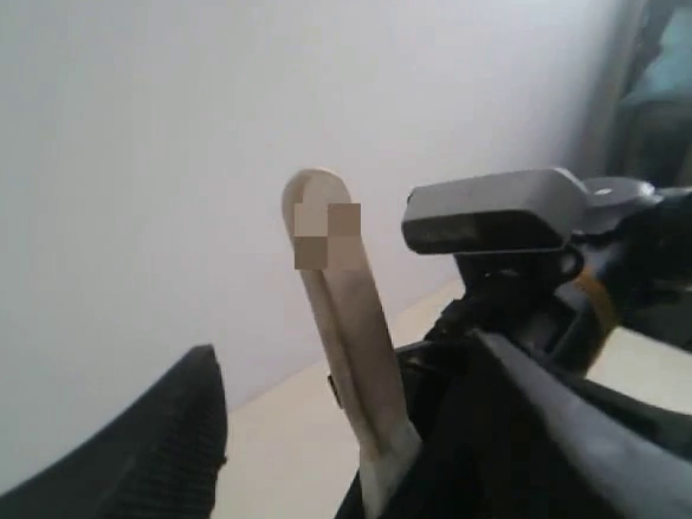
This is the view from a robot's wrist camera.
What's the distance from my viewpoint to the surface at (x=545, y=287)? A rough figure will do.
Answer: 21 centimetres
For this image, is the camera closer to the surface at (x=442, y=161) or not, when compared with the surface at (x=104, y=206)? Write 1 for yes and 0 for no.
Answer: 0
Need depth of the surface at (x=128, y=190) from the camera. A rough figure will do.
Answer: 43 centimetres
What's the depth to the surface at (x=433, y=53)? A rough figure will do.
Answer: 67 centimetres
